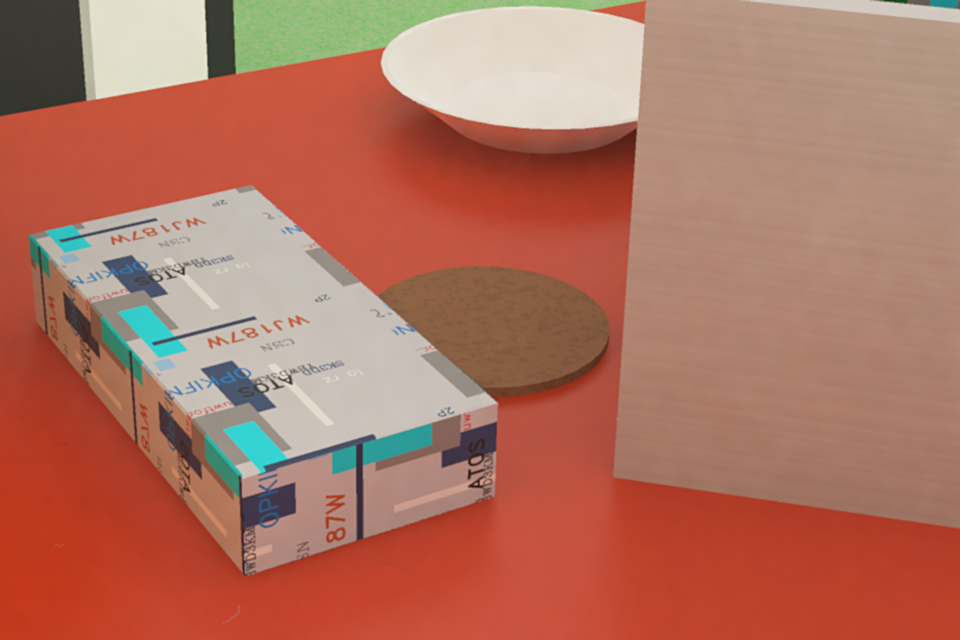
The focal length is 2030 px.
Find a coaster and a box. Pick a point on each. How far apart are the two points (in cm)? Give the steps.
Coaster: pixel (505, 326), depth ≈ 75.4 cm
Box: pixel (262, 376), depth ≈ 65.4 cm
Gap in the image plane ≈ 8.1 cm
Depth gap = 75.4 - 65.4 = 10.0 cm
Straight-line distance = sqrt(gap in the image plane^2 + depth gap^2) = sqrt(8.1^2 + 10.0^2) = 12.9 cm
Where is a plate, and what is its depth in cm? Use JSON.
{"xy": [524, 76], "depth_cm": 96.5}
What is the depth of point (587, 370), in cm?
73.3
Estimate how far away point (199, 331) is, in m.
0.678
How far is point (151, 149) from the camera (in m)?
0.892
